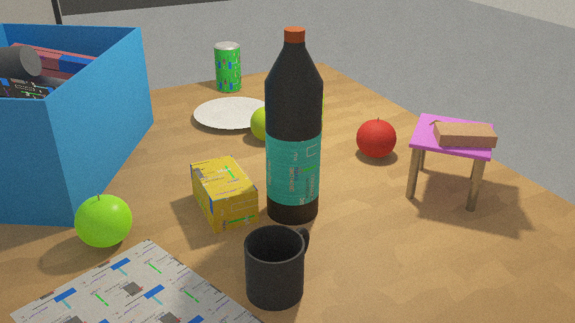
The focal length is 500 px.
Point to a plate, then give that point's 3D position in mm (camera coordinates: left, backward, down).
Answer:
(228,112), at (143, -1197, -117)

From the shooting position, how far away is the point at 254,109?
3.959 ft

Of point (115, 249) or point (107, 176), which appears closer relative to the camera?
point (115, 249)

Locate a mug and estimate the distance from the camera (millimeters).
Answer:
(277,277), 624 millimeters

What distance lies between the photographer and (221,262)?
737 millimetres

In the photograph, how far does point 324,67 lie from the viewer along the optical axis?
149.8 centimetres

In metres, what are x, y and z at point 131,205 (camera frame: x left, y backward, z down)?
(0.270, -0.865, 0.076)

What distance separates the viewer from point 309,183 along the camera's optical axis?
0.78 m

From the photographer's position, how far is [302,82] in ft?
2.30

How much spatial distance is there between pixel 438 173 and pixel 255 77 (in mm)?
653

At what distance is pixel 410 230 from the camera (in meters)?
0.81

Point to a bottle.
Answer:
[293,132]

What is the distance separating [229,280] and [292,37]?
1.158 ft

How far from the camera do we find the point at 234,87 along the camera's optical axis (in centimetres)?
131.0

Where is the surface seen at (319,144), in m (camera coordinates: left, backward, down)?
(-0.051, -0.774, -0.026)

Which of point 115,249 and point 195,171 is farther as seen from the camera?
point 195,171

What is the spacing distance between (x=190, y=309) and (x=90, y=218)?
0.671 ft

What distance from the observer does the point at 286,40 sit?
698 millimetres

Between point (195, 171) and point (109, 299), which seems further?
point (195, 171)

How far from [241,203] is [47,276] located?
0.29 meters
